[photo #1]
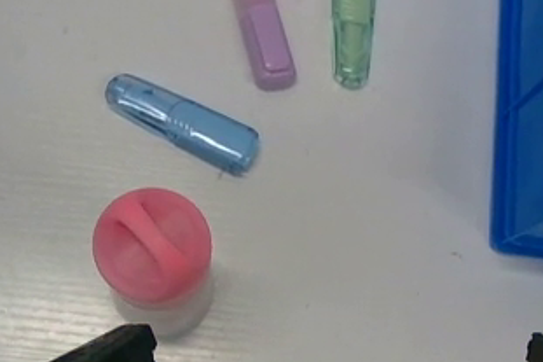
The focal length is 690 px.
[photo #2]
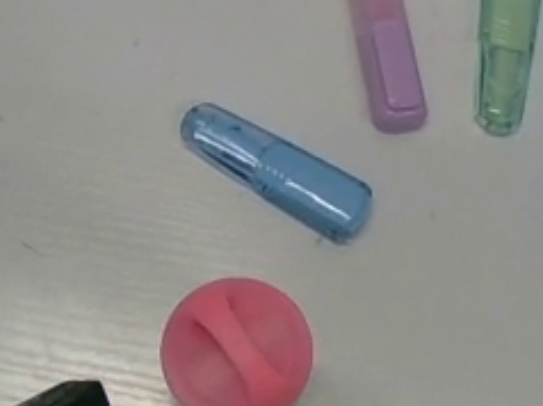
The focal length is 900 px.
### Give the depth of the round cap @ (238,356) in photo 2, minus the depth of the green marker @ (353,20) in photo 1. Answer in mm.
-172

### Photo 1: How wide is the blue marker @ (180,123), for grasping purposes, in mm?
26

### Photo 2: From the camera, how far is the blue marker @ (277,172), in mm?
367

